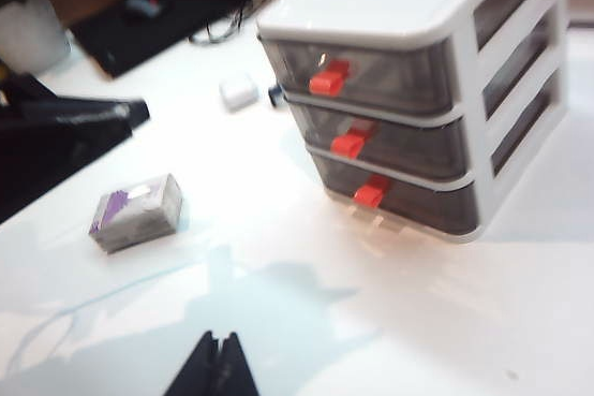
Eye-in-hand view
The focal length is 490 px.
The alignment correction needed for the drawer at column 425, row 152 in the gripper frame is 9.7 cm right and 6.3 cm down.
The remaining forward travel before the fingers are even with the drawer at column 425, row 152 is 18.6 cm.
